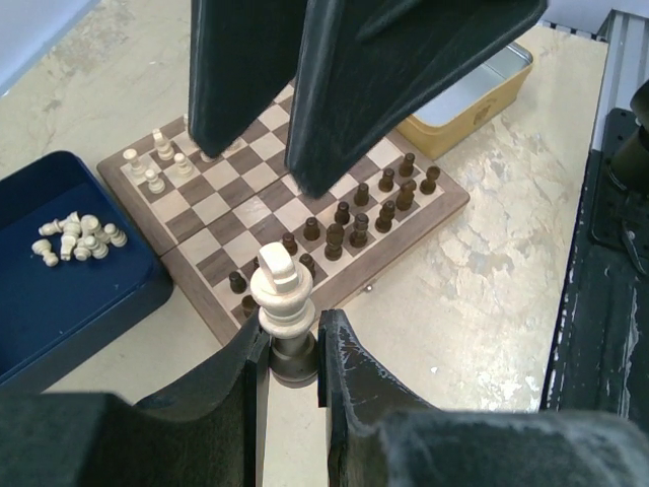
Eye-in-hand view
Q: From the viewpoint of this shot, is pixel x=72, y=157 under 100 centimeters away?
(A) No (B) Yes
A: B
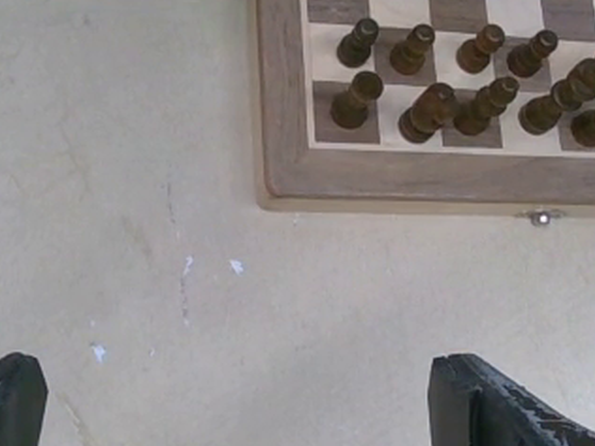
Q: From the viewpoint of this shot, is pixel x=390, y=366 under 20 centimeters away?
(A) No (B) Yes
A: A
